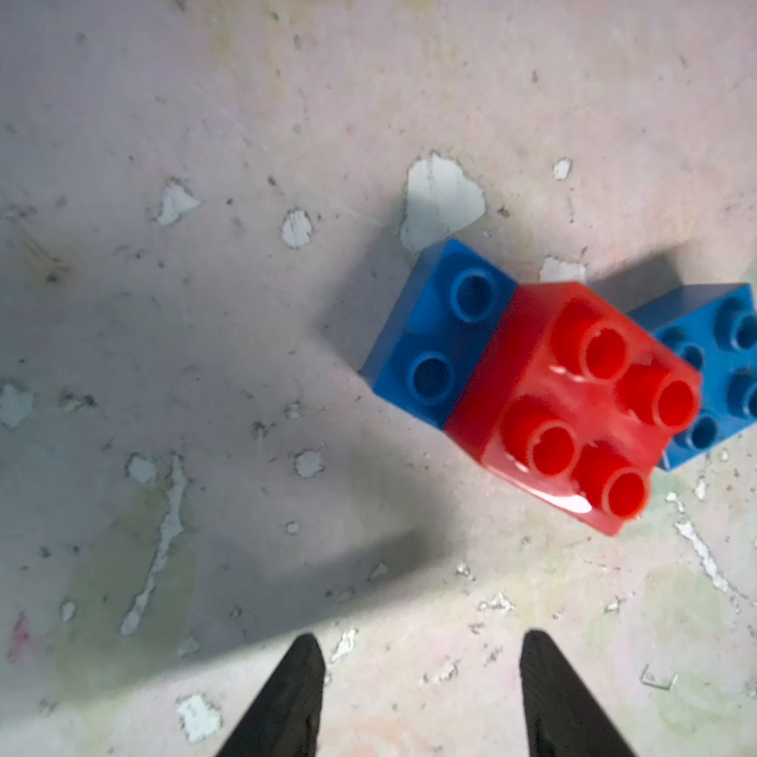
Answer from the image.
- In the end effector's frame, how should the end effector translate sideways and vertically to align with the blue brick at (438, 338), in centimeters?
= right by 0.3, up by 5.6
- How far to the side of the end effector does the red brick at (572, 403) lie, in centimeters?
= right by 2.5
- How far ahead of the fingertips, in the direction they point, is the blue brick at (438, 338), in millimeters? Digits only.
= 17
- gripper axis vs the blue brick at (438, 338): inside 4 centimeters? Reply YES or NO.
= NO
